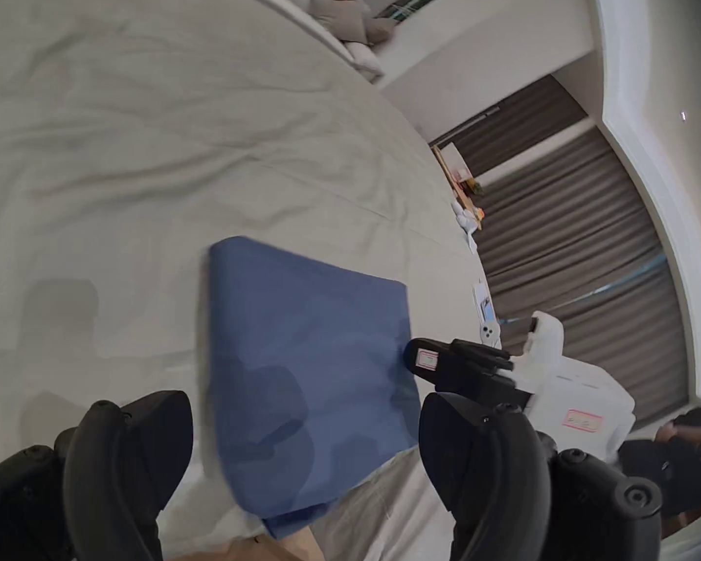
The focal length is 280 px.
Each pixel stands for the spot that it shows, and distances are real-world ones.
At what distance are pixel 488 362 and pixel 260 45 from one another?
1.993ft

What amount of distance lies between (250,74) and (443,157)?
81.22 inches

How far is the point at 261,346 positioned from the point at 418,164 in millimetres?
813

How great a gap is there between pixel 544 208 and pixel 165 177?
355.4 centimetres

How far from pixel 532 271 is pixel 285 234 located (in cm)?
325.9

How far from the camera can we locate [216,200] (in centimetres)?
21.2

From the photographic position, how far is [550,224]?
262.5 cm

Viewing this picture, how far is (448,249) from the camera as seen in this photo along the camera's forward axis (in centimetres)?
70.6

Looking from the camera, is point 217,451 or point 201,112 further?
point 201,112

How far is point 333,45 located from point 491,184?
2576mm

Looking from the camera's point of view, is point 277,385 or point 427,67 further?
point 427,67

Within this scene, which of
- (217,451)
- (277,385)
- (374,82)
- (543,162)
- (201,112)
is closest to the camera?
(217,451)

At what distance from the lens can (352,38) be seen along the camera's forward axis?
1600 mm

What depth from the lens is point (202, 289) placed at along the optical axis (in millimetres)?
179

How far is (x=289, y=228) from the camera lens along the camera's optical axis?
0.27 m

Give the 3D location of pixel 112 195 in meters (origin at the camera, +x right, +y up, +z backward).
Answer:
(-0.163, 0.059, -0.138)

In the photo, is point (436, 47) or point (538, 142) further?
point (538, 142)

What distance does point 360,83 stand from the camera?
0.79 m

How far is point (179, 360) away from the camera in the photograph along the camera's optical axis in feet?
0.49

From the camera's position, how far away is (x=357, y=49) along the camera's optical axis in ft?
5.33

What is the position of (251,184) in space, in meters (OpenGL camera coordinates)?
(-0.095, 0.095, -0.250)

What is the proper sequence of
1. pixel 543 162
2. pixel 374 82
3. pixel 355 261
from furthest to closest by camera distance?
pixel 543 162 > pixel 374 82 > pixel 355 261

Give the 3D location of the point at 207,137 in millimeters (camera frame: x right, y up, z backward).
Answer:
(-135, 141, -222)
